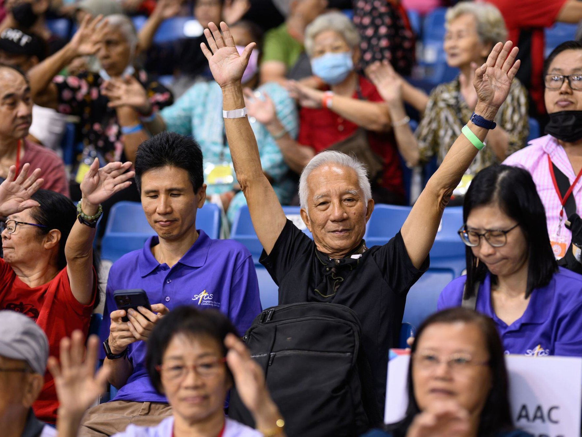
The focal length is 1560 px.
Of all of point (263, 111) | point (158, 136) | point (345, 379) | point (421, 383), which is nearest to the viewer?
point (421, 383)

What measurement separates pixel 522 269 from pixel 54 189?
3681 mm

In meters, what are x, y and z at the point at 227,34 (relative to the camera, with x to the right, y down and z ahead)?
(-0.26, -0.75, 6.41)

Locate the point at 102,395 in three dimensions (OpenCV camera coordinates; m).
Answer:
(-0.76, 0.71, 6.32)

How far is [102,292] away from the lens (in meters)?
6.77

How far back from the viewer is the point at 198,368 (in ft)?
14.4

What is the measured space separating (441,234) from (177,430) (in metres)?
3.98

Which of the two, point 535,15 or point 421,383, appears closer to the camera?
point 421,383

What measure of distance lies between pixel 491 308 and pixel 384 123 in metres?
4.49

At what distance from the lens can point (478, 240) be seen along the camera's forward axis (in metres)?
5.29

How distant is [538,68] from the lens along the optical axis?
1064 centimetres

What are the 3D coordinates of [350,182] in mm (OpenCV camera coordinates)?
(237, -145, 6237)

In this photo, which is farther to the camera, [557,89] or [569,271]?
[557,89]

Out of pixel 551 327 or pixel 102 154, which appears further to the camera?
pixel 102 154

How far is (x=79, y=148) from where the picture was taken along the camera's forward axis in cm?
1128

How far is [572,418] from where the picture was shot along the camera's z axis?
4.42m

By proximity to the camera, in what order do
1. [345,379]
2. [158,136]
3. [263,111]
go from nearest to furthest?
[345,379]
[158,136]
[263,111]

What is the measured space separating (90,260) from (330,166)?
3.43 ft

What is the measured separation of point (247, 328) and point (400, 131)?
149 inches

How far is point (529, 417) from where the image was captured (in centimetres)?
447

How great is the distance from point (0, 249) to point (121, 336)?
2111mm

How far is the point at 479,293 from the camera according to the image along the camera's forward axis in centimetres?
555

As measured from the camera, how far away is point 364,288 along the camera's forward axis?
19.2 ft
